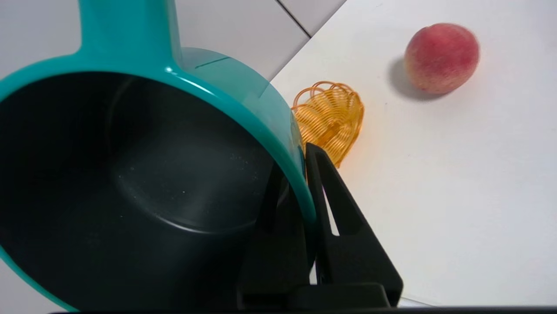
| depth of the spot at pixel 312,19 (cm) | 45.1 |
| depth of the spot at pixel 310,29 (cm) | 46.3 |
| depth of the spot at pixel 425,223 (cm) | 32.6 |
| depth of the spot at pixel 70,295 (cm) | 8.5 |
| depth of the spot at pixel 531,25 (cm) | 30.5 |
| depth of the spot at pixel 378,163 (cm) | 37.0 |
